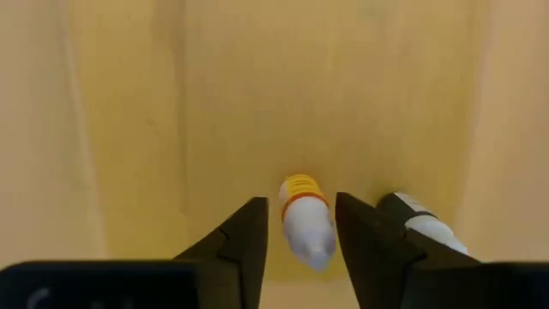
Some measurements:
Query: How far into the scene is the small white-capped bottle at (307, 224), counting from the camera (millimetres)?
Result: roughly 91 millimetres
